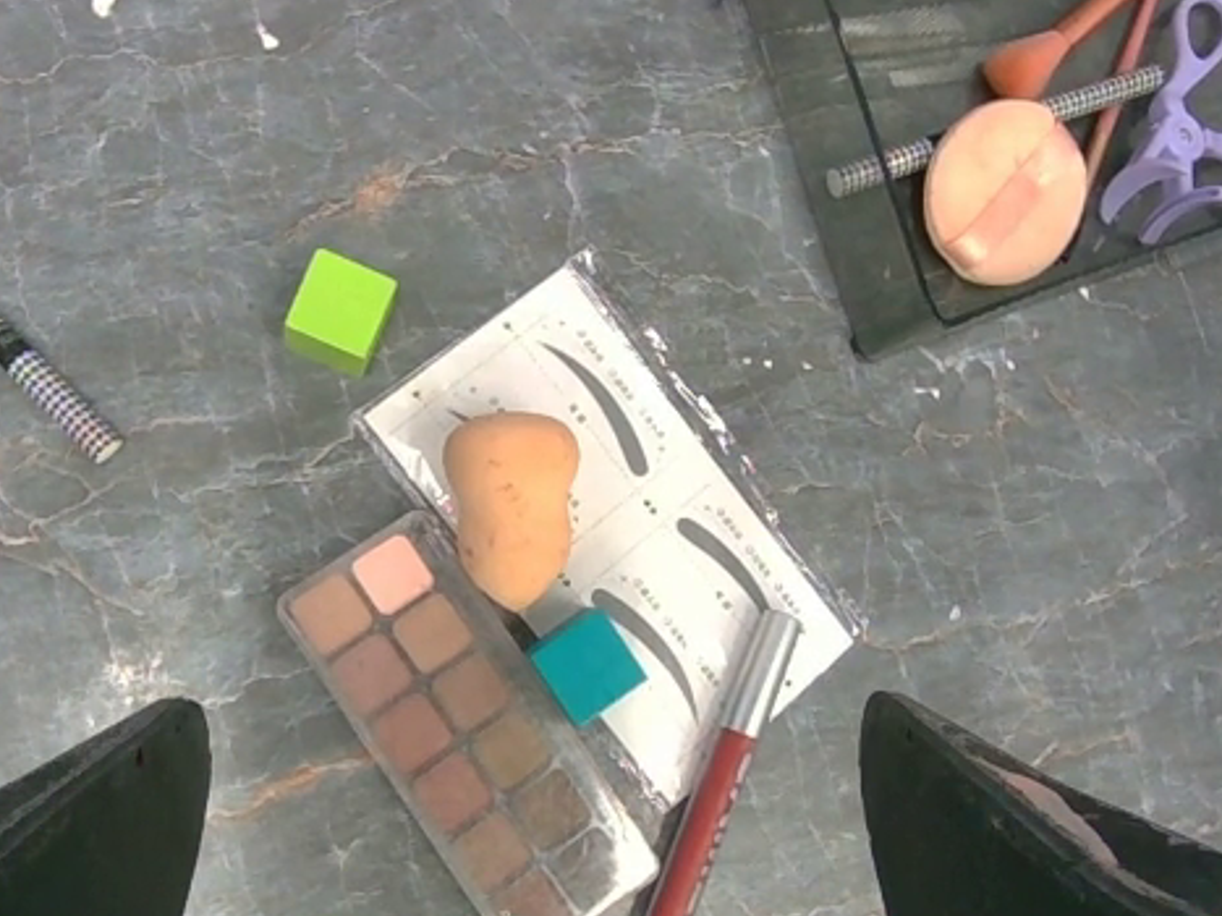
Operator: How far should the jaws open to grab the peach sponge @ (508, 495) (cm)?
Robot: 3.3 centimetres
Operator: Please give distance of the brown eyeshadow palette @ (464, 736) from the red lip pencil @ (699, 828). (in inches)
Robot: 3.0 inches
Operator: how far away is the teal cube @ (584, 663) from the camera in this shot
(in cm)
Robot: 32.1 centimetres
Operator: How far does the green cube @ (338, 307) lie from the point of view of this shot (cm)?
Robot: 31.5 centimetres
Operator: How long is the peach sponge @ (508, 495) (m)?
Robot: 0.057 metres
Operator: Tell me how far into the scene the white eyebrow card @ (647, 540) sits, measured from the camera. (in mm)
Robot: 353 millimetres
